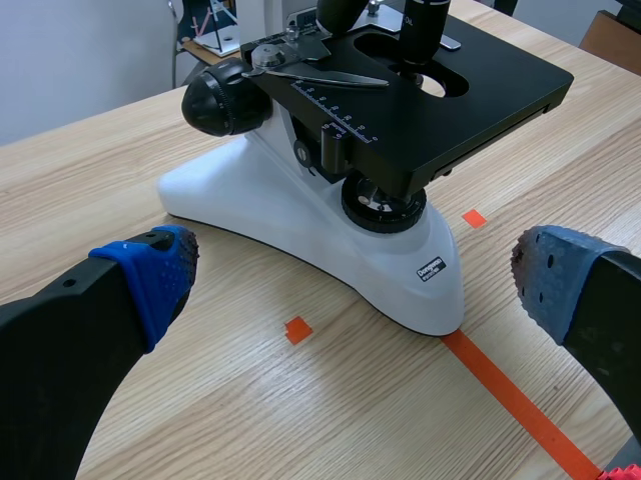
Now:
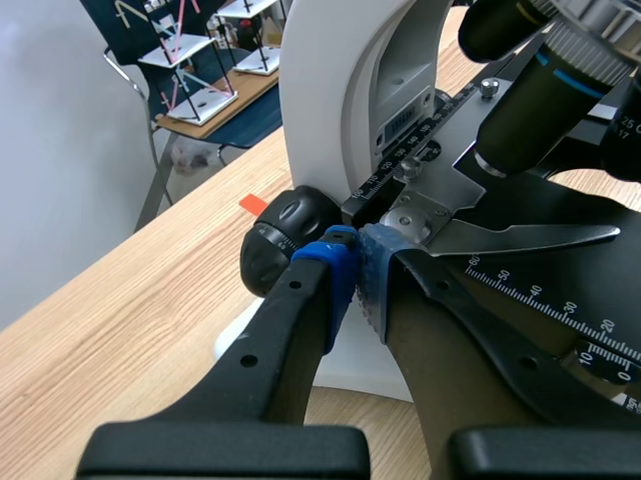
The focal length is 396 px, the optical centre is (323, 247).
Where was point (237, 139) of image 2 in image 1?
hidden
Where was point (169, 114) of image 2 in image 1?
[195, 40]
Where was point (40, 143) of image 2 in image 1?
[69, 33]
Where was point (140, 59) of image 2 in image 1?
out of view
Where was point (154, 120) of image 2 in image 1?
[180, 42]
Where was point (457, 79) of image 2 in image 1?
hidden
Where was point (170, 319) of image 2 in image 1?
[136, 169]
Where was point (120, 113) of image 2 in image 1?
[151, 29]
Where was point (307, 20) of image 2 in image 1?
out of view
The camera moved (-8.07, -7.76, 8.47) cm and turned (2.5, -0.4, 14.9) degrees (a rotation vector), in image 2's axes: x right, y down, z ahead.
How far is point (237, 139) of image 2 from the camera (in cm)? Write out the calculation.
Match in image 1: hidden, so can't triangulate
Estimated depth ≈ 103.6 cm
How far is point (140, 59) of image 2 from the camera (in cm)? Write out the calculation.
Match in image 1: out of view, so can't triangulate
Estimated depth ≈ 107.4 cm
